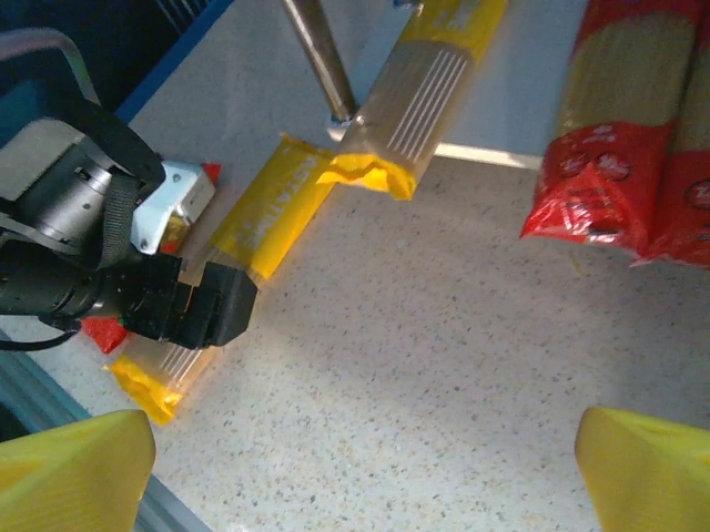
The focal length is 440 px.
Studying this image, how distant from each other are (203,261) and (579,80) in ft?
1.16

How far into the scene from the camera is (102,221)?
0.22 meters

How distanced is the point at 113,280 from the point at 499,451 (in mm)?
285

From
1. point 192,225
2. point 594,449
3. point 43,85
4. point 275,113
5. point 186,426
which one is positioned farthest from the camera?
point 275,113

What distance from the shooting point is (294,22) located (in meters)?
0.31

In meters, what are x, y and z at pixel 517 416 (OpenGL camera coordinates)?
(0.116, -0.105, -0.312)

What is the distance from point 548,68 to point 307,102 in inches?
10.80

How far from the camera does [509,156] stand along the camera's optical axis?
33.8 centimetres

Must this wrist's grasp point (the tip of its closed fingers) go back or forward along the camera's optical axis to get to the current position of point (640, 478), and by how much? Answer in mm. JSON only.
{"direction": "back", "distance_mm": 19}

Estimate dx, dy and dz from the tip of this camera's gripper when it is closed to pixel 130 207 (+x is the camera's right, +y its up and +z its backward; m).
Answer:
(-0.116, 0.066, -0.126)

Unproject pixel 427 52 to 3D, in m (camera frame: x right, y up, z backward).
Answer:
(0.060, 0.184, -0.364)

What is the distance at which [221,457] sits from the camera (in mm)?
360

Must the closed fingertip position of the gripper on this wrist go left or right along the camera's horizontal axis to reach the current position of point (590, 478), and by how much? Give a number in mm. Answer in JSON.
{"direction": "right", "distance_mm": 47}

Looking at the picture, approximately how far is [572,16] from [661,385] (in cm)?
31.1

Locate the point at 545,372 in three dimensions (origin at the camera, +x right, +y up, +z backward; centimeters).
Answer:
(13.9, -7.6, -31.9)

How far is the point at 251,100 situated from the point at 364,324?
1.140 ft

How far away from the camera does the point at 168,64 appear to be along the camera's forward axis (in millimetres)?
647

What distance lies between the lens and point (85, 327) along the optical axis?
42.8 centimetres

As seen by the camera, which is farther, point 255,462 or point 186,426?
point 186,426

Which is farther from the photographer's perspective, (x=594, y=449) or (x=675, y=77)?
(x=675, y=77)

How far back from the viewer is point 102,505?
77 millimetres

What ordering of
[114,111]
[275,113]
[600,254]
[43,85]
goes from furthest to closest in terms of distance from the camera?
1. [114,111]
2. [275,113]
3. [600,254]
4. [43,85]

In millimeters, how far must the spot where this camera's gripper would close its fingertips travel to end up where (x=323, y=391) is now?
277

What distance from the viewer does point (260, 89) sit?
0.56m

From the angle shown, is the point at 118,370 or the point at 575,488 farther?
the point at 118,370

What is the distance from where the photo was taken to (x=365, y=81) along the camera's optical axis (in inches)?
16.21

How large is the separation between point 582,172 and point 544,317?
12.2cm
